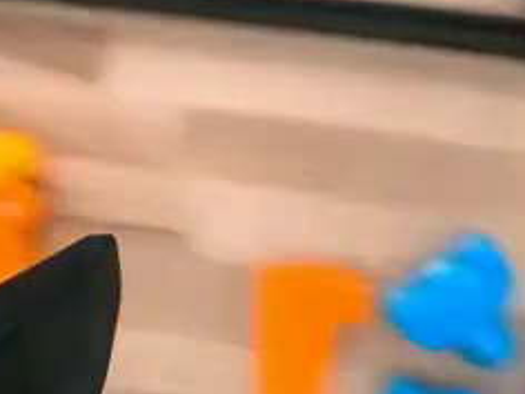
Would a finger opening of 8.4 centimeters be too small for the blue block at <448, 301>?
No.

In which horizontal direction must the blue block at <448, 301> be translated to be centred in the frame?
Left.

